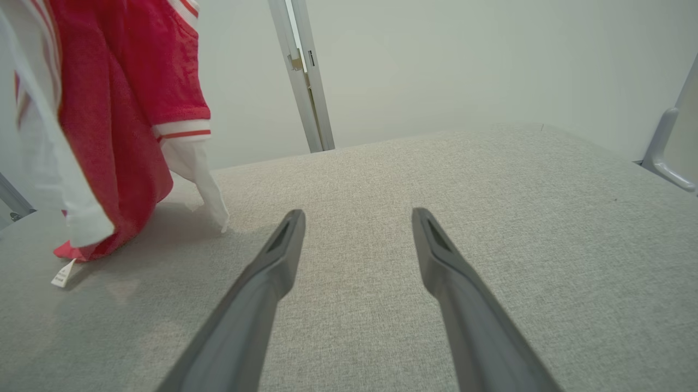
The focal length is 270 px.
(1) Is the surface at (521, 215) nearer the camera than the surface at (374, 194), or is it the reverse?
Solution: the surface at (521, 215)
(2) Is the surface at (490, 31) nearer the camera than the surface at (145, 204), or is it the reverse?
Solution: the surface at (145, 204)
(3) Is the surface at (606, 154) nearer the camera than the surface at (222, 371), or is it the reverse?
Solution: the surface at (222, 371)
